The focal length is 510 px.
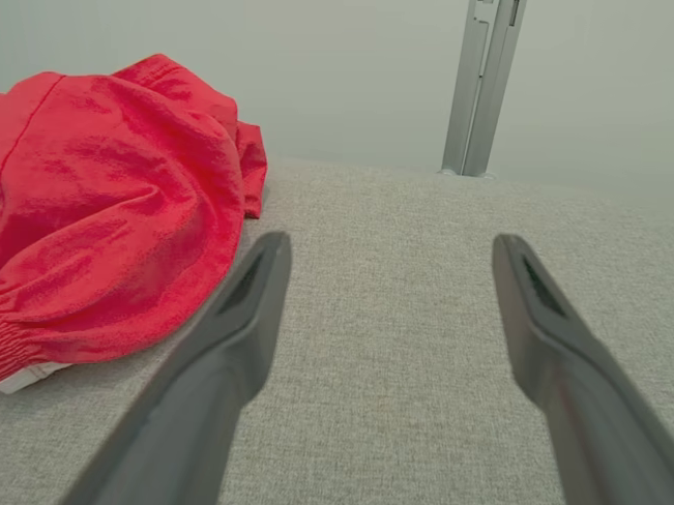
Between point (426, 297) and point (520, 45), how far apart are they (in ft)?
1.762

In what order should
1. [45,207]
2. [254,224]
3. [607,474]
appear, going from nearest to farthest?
1. [607,474]
2. [45,207]
3. [254,224]

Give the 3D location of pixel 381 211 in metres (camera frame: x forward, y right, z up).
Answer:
(0.395, 0.036, 0.033)

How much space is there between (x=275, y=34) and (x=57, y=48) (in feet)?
1.091

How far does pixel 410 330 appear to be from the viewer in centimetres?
28.5

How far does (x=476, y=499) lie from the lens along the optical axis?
0.210 meters

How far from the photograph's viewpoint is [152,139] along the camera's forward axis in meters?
0.314

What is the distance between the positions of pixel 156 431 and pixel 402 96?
2.413 feet

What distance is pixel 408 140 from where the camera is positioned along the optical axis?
78.1cm

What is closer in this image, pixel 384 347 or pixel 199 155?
pixel 384 347

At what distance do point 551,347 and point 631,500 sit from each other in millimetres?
24

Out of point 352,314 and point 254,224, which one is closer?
point 352,314

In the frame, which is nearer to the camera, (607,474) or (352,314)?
(607,474)

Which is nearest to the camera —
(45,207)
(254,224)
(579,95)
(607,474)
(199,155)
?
(607,474)

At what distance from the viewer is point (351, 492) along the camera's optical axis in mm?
212

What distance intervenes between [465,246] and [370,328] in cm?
11.3

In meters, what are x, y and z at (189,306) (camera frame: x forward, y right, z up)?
(0.283, -0.079, -0.029)

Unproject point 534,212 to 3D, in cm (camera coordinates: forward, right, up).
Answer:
(40.9, 16.5, 3.3)

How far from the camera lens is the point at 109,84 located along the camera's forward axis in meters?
0.307

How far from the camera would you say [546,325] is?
7.9 centimetres

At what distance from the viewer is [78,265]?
0.823 feet

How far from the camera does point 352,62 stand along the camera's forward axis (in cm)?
72.5

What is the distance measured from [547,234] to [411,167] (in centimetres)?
44.4
